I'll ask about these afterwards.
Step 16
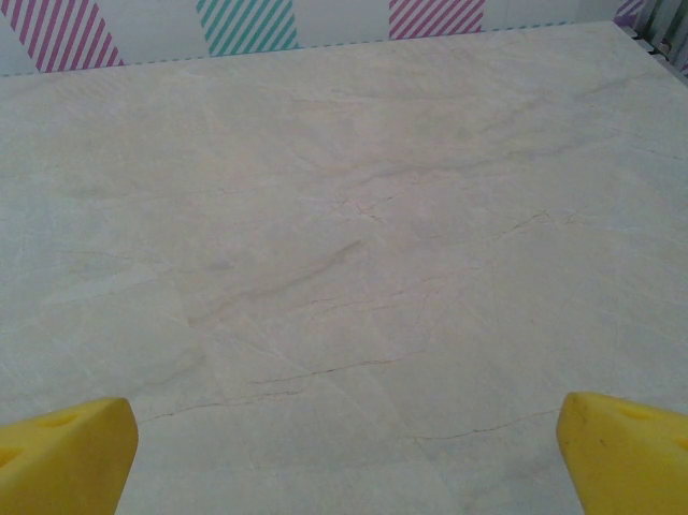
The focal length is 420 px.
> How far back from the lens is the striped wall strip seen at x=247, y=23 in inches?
15.3
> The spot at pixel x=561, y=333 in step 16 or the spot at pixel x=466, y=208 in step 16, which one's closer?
spot at pixel x=561, y=333 in step 16
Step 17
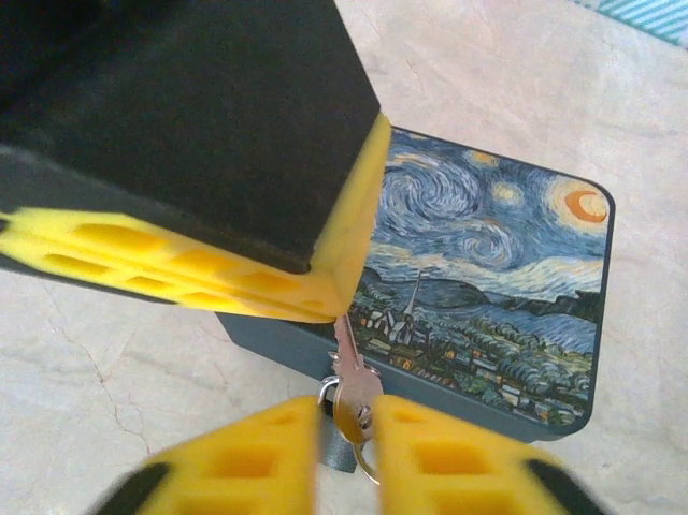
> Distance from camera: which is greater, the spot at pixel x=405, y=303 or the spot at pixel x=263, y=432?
spot at pixel x=405, y=303
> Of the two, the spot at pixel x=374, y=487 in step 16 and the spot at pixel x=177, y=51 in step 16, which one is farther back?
spot at pixel x=177, y=51 in step 16
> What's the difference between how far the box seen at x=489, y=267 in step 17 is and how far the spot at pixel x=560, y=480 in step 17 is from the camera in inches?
4.9
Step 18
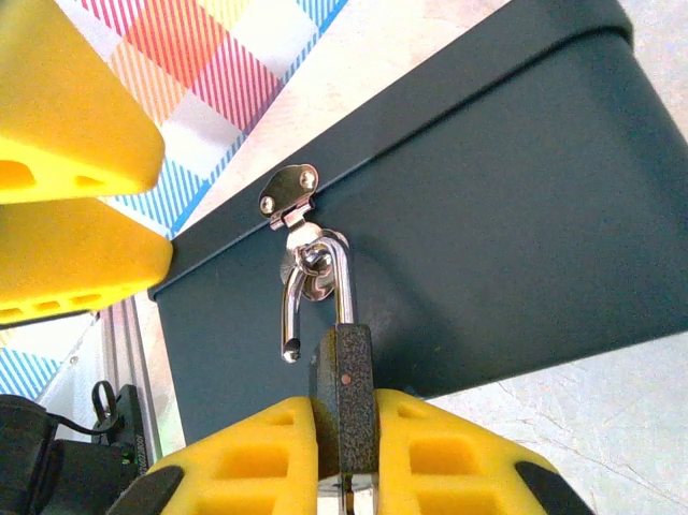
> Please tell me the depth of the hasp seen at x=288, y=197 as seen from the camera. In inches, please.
4.9
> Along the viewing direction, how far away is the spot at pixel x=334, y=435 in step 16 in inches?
6.4
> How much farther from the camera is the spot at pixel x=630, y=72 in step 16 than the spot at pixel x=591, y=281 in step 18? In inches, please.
9.4
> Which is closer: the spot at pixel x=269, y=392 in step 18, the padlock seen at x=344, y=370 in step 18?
padlock seen at x=344, y=370 in step 18
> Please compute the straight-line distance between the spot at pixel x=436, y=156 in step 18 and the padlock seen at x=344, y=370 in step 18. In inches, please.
2.1
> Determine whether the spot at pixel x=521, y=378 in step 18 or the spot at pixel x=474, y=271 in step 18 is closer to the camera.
spot at pixel x=474, y=271 in step 18
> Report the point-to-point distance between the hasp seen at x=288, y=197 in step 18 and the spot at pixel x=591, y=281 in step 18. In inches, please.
3.1
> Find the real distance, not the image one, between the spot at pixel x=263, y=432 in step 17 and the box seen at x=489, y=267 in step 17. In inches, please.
5.4
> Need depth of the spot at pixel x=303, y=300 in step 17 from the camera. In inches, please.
2.9
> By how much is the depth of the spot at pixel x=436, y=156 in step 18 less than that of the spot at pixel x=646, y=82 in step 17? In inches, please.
10.7
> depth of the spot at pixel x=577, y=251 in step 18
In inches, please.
3.2
